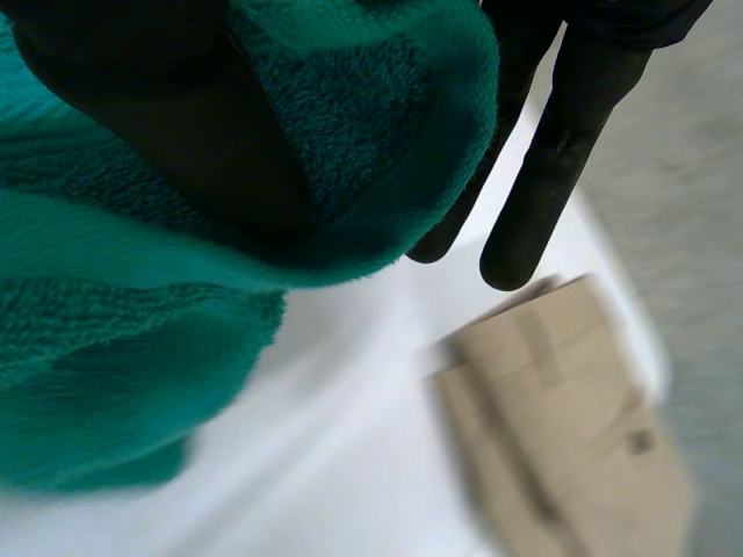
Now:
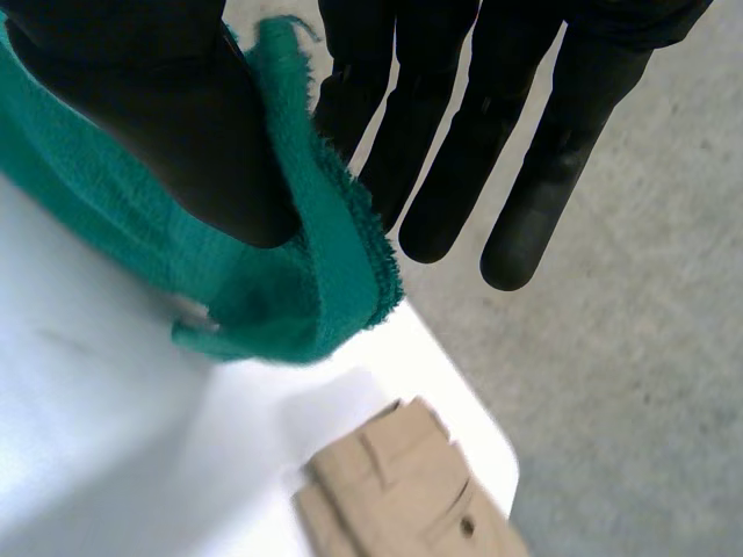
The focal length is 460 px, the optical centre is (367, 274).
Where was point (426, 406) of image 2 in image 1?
[591, 291]
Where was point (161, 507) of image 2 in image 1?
[275, 374]
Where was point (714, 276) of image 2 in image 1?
out of view
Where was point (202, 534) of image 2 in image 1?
[323, 411]
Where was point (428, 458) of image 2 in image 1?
[598, 354]
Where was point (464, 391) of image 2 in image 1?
[616, 277]
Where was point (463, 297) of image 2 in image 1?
[638, 159]
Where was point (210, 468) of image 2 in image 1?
[333, 333]
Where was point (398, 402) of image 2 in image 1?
[547, 282]
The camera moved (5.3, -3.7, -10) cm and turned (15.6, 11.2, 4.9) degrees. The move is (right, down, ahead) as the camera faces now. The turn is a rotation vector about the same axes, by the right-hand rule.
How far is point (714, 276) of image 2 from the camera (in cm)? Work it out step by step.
In image 1: out of view, so can't triangulate
Depth ~ 54.5 cm
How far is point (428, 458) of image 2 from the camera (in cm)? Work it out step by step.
In image 1: (598, 354)
Lens distortion: small
With the camera's turn undone = (598, 354) rotated by (-15.6, -11.2, -4.9) degrees = (519, 464)
Parallax in x = 519 - 428 = 91 px
Pixels from centre = 519 - 367 = 152 px
Depth = (focal length * move right - pixels from centre * move ahead) / parallax = (460 * 5.3 - 152 * (-10)) / 91 = (2438 - (-1520)) / 91 = 3958 / 91 = 43.5 cm
